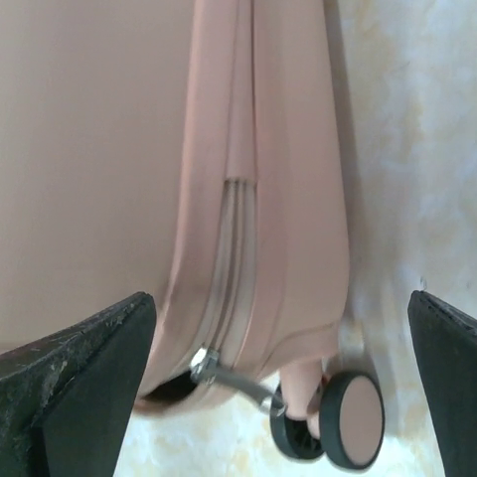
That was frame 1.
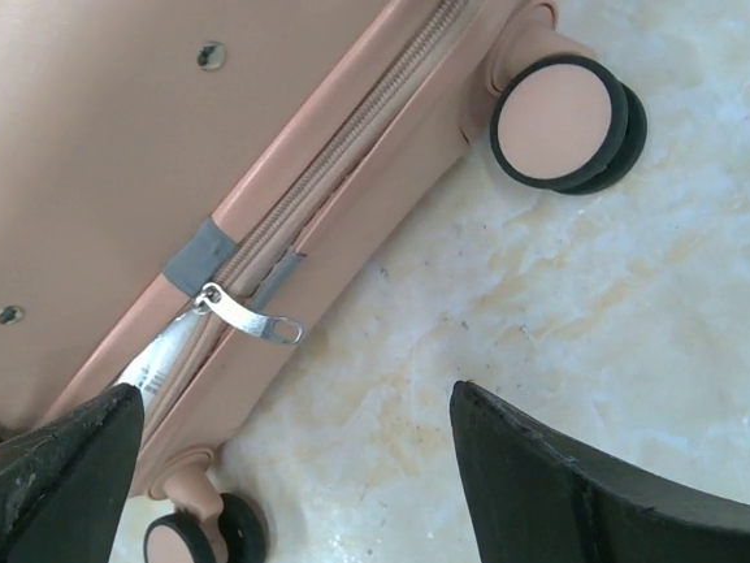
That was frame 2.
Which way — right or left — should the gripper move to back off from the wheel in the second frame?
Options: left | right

right

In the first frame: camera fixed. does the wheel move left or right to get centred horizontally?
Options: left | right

left

